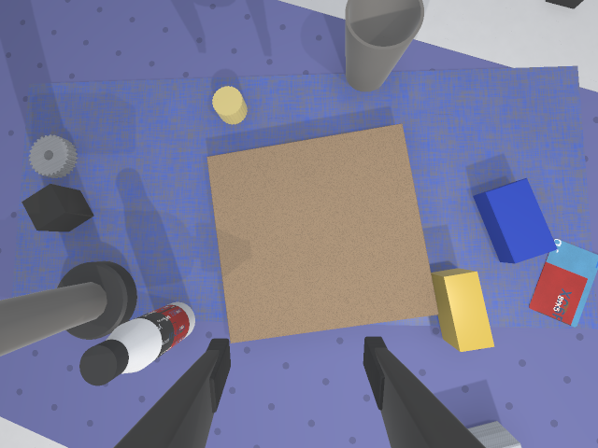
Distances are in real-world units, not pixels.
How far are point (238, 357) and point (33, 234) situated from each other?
30.7 centimetres

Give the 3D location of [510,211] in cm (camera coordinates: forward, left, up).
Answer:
(28.4, -22.8, 1.4)

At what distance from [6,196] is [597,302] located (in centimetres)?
73.1

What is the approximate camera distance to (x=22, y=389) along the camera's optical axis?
1.069 ft

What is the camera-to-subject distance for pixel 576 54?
1.078m

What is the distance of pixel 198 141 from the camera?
33.6 cm

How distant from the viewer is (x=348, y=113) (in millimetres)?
328

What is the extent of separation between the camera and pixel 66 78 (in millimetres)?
354

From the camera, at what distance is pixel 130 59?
1.150 ft

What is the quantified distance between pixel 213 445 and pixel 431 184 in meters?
0.400

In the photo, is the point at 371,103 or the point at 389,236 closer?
the point at 389,236

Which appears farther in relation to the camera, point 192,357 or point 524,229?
point 192,357

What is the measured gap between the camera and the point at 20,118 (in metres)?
0.353

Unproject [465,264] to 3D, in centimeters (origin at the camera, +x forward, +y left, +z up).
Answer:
(30.7, -19.4, -4.7)

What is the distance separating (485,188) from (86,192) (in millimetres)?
493

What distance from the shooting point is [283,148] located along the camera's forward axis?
1.008ft

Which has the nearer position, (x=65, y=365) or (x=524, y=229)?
(x=524, y=229)
